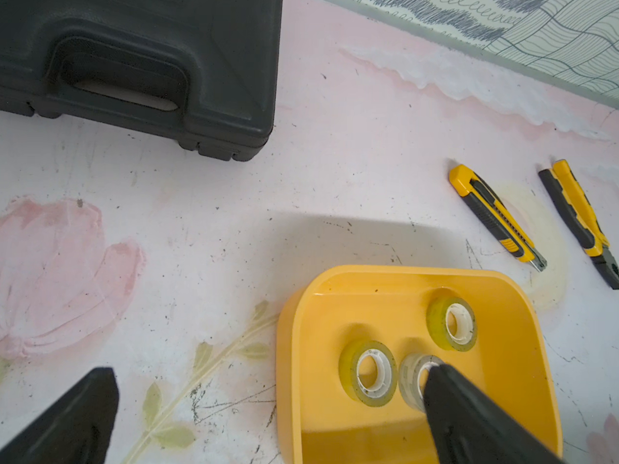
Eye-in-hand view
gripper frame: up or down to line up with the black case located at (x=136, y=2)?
up
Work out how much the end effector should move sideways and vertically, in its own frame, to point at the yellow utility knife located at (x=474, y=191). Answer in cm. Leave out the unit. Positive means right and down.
(23.7, 7.8)
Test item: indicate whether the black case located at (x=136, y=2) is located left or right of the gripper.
left
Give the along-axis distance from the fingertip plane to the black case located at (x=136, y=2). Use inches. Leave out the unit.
8.7
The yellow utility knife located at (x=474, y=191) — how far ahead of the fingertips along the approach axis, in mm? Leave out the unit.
284
